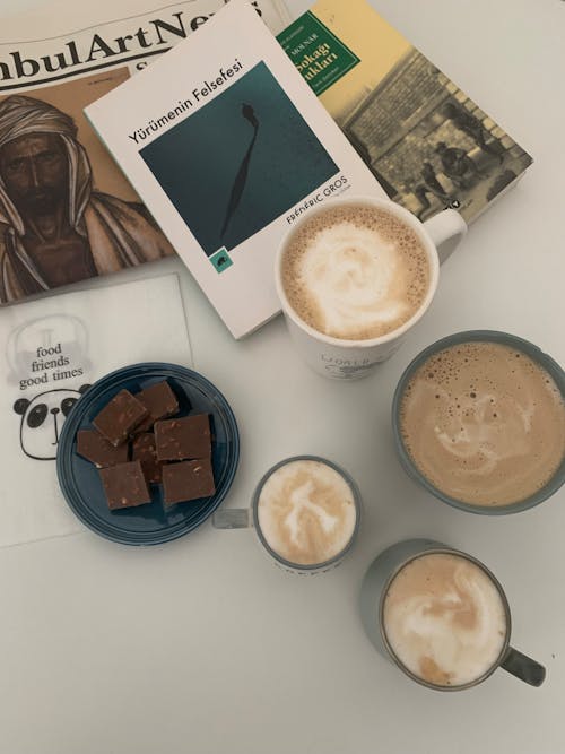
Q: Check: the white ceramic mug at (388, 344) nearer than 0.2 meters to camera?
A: No.
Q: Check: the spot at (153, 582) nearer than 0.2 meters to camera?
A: No.
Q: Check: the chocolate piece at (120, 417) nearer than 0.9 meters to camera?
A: Yes.
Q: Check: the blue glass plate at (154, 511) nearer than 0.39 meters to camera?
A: No.
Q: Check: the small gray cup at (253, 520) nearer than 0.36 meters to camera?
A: No.
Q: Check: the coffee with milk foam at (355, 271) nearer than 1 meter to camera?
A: Yes.
